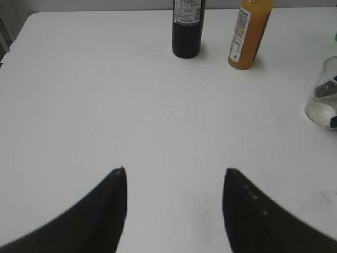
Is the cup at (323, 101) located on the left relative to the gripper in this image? No.
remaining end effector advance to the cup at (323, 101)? Approx. 26.9 cm.
